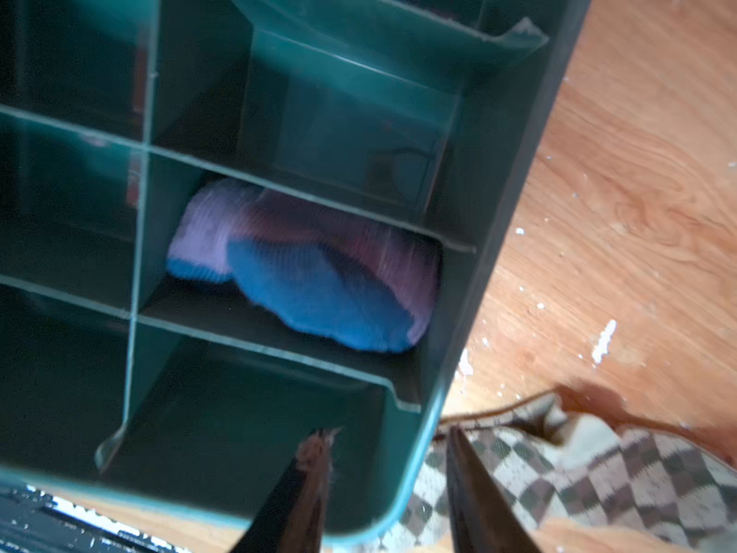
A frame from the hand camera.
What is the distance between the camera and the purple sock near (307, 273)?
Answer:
Roughly 4.7 in.
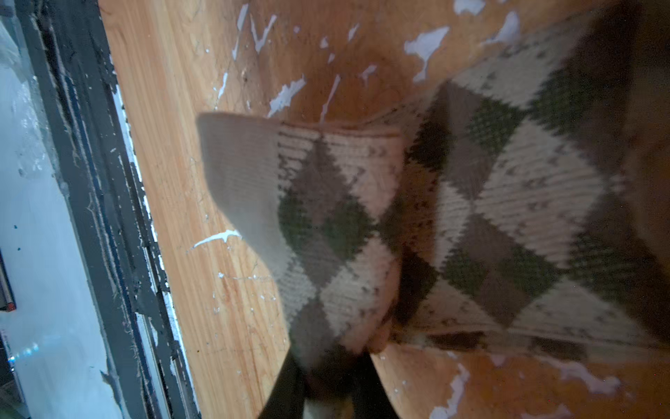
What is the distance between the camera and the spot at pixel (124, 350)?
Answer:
Roughly 8.5 in.
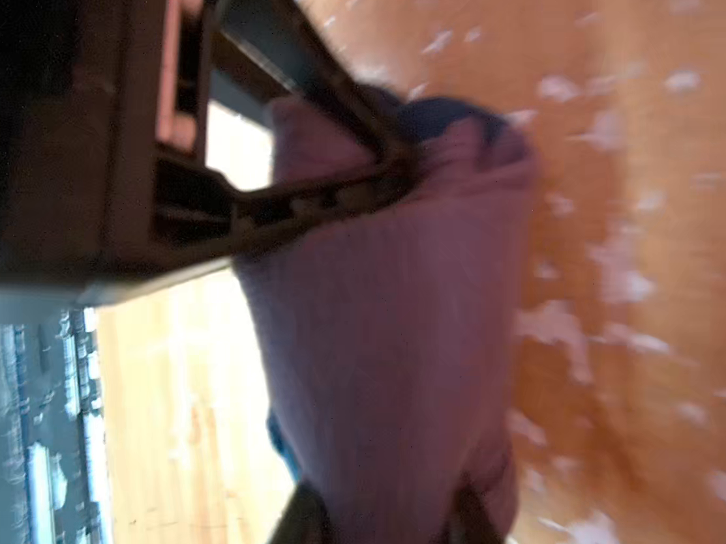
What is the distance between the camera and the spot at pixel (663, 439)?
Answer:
Roughly 4.2 in.
